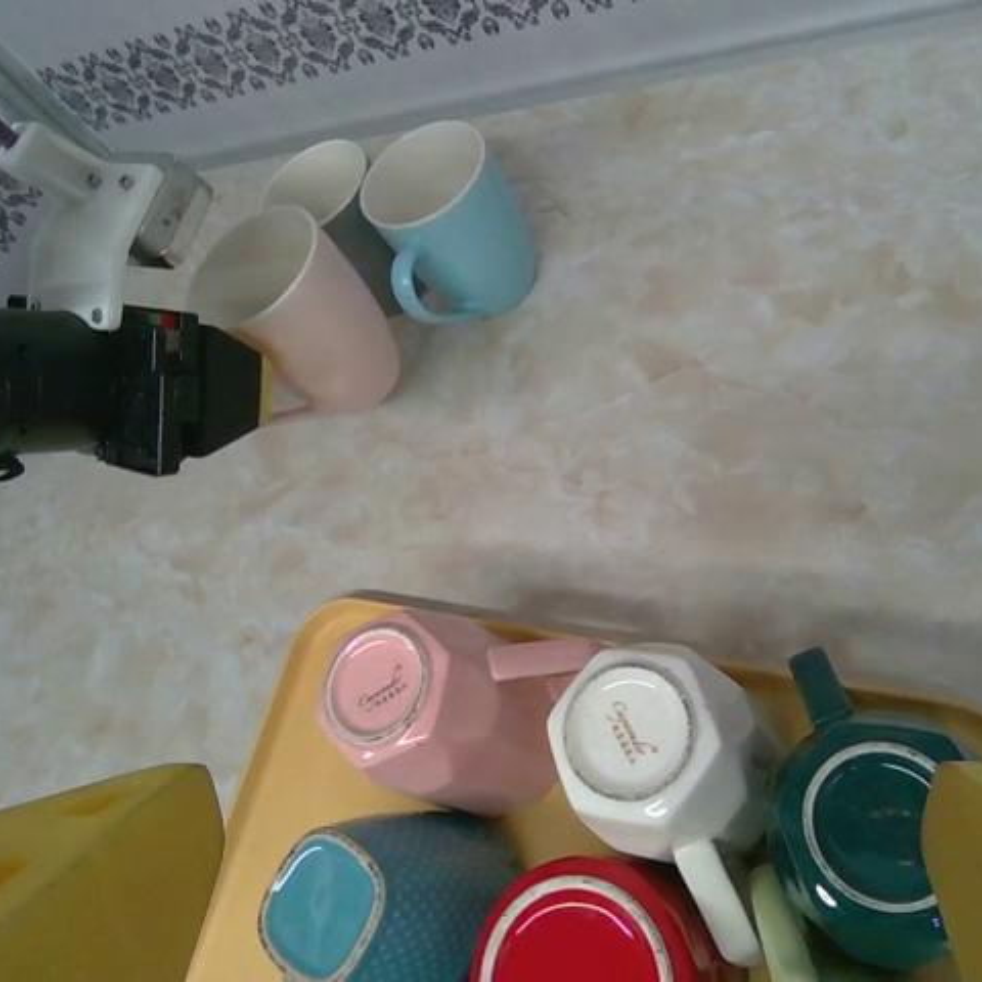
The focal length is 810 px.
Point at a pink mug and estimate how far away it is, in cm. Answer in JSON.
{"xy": [311, 316], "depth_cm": 40.9}
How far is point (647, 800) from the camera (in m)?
0.26
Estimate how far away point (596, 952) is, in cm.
27.0
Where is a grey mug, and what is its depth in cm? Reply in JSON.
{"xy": [324, 185], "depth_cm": 53.1}
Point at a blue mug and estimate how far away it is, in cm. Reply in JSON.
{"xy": [455, 215], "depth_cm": 45.2}
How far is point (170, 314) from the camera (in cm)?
32.9
